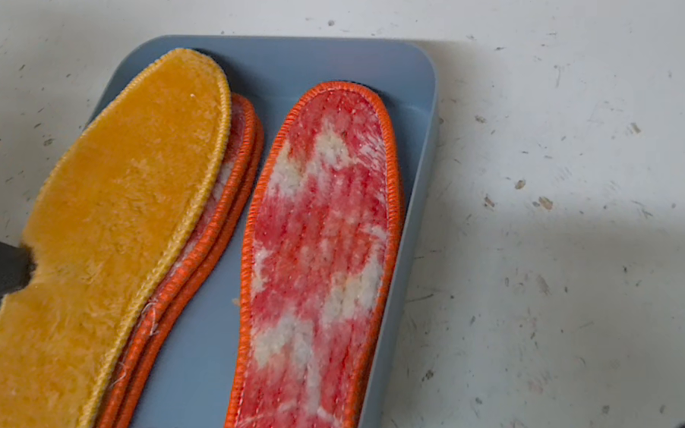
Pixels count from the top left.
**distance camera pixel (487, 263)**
8.9 inches

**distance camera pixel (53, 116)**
14.5 inches

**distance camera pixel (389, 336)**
8.6 inches

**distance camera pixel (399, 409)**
8.5 inches

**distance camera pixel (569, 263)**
8.4 inches

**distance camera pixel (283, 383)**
8.5 inches

